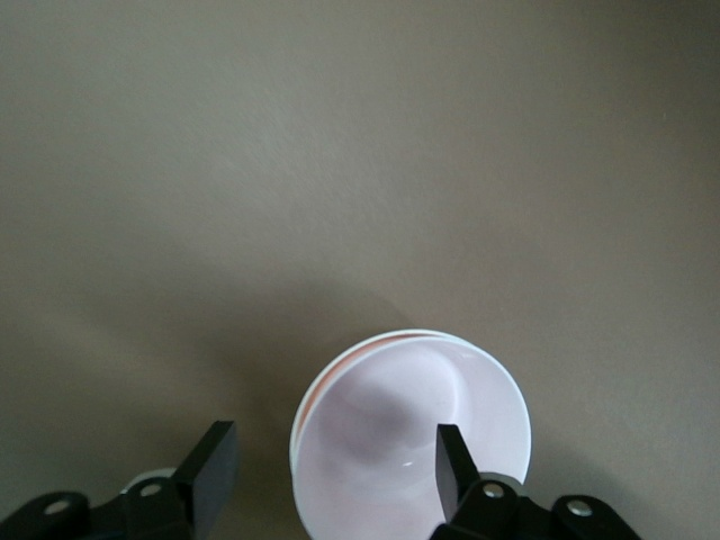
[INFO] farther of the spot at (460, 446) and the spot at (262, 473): The spot at (262, 473)
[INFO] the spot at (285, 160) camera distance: 0.24 meters
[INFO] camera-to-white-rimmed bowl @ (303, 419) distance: 0.22 meters
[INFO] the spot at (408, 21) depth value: 0.25 meters
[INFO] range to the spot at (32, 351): 0.24 meters
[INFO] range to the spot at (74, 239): 0.23 meters
